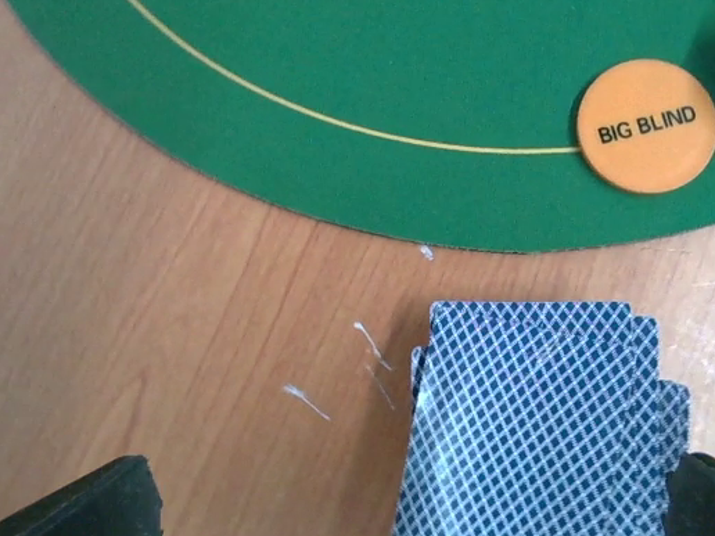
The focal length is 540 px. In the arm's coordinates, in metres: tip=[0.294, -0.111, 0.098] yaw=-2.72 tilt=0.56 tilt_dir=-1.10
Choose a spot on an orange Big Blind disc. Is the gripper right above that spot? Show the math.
Orange Big Blind disc: at (646, 117)
Going straight down, the gripper lands at: (418, 437)
Gap right in the image ≈ 0.081 m
Gap up in the image ≈ 0.106 m
Image right, in the arm's axes = (cos(yaw), sin(yaw)) = (cos(-2.72), sin(-2.72)) = (-0.912, -0.409)
Image up, in the arm's axes = (-sin(yaw), cos(yaw)) = (0.409, -0.912)
Move = gap right × image right + gap up × image up = 0.081 × (-0.912, -0.409) + 0.106 × (0.409, -0.912) = (-0.031, -0.130) m
New position = tip + move = (0.294, -0.111) + (-0.031, -0.130) = (0.263, -0.241) m
Length of the move = √((-0.031)² + (-0.130)²) = 0.134 m
Lined up (within 0.02 m)? 0.134 ≥ 0.02, so no
